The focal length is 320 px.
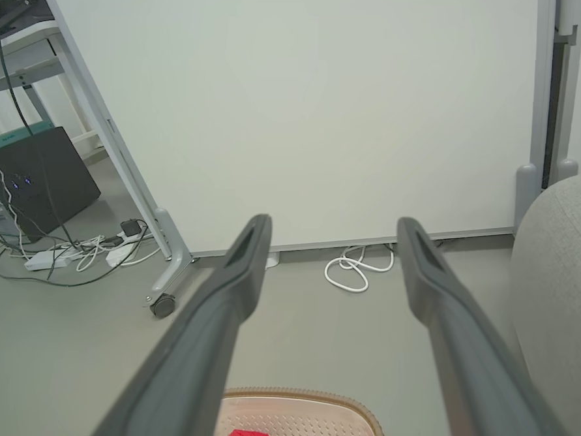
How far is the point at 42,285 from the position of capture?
135.6 cm

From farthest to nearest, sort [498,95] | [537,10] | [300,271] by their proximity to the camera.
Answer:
[300,271]
[498,95]
[537,10]

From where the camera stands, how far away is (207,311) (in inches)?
3.00

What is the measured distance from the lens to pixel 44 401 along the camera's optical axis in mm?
818

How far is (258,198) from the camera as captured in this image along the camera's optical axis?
0.88 meters

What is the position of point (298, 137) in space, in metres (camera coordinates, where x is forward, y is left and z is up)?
(0.748, -0.019, 0.188)

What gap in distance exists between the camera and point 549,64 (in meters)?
0.52

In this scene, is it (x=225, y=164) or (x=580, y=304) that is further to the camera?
(x=225, y=164)

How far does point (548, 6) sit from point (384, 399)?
29.88 inches

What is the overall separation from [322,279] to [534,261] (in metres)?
0.58

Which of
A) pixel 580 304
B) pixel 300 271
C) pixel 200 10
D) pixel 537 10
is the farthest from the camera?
pixel 300 271

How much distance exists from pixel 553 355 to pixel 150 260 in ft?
4.15

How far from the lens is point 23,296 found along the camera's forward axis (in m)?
1.32

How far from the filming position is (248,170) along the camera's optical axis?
0.84m

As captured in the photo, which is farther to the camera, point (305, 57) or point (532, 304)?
point (305, 57)

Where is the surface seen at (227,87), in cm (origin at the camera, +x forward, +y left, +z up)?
(73.5, 14.1, 29.3)

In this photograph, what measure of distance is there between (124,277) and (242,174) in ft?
2.21

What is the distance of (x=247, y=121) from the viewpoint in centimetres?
76.7

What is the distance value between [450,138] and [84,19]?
0.86 meters

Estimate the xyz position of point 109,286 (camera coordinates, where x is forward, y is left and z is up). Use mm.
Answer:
(1197, 623, -239)

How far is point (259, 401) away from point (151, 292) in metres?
0.59

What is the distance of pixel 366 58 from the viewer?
61.4 cm

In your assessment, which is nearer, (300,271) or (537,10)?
(537,10)
